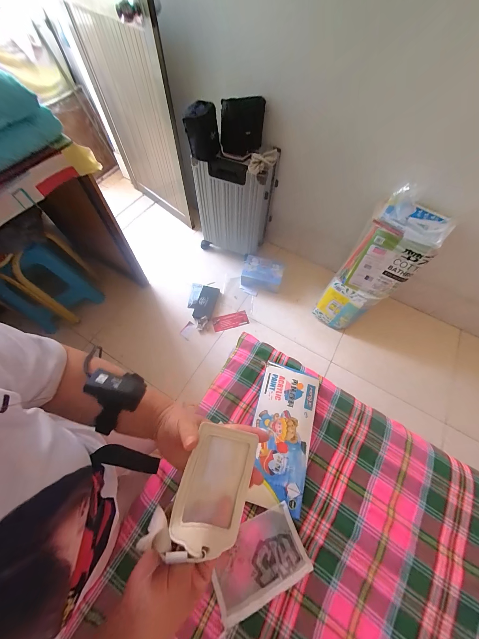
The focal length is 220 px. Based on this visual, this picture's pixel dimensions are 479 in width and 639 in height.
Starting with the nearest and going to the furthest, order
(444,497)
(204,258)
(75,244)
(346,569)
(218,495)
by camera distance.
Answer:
(218,495), (346,569), (444,497), (75,244), (204,258)

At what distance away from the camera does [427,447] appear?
1.859ft

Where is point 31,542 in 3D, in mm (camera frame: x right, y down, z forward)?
(-160, 171, 171)

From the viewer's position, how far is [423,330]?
4.195 ft

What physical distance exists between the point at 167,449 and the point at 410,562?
1.918ft

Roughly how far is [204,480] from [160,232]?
183.8cm

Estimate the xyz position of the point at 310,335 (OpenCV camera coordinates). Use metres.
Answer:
(0.422, 0.096, 1.311)

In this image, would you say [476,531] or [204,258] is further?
[204,258]

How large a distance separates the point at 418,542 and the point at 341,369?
0.754 m

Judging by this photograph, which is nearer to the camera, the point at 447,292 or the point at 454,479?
the point at 454,479

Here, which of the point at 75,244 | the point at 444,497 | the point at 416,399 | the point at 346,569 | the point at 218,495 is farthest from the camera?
the point at 75,244

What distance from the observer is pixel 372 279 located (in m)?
1.041

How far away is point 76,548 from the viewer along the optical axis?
20.3 cm

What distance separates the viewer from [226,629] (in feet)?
1.353

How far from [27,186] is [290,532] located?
3.692 feet

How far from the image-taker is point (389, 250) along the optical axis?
93.2 centimetres

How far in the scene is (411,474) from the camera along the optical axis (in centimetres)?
53.1

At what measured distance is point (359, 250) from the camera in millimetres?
1019

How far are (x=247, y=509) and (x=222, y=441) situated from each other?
1.102ft

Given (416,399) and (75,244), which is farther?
(75,244)

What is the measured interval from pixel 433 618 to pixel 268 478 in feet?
1.275

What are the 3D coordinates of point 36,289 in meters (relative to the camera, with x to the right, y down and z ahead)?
(-0.891, -0.132, 0.976)

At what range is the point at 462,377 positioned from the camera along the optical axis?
1162mm
